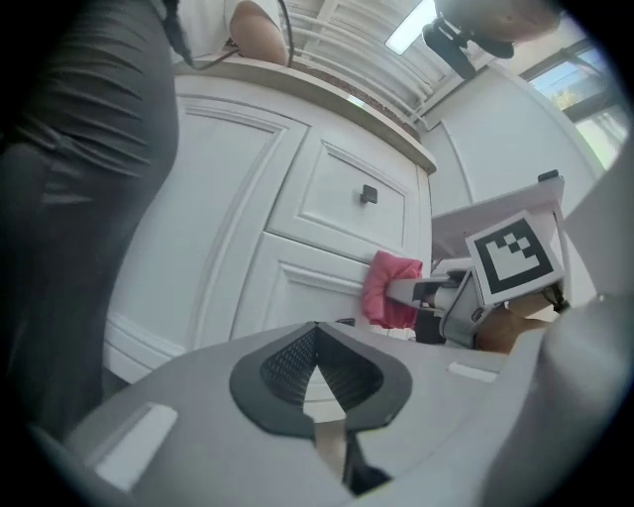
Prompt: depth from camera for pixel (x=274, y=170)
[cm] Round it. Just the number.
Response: 20

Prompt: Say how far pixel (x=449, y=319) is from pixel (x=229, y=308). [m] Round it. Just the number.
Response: 0.22

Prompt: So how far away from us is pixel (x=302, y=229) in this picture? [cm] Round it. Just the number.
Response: 20

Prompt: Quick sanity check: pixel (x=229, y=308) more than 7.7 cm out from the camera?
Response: Yes.

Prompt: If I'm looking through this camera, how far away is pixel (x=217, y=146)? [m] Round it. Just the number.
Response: 0.18

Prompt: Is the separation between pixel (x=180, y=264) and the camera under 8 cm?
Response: No.

